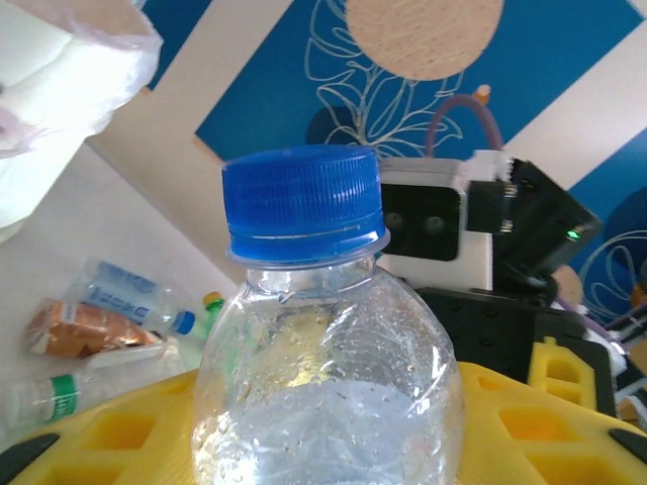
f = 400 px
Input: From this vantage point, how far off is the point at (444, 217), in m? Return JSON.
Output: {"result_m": 0.171}
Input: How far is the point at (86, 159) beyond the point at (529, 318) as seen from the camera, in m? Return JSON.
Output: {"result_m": 0.516}
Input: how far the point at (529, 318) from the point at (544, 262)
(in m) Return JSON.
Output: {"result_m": 0.076}
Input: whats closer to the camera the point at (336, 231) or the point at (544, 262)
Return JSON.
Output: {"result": "point at (336, 231)"}
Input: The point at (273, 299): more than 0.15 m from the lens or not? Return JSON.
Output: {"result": false}
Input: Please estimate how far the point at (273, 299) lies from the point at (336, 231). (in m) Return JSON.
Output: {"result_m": 0.018}
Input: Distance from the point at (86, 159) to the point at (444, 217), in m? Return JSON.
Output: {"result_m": 0.708}
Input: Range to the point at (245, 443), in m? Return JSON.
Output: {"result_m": 0.064}
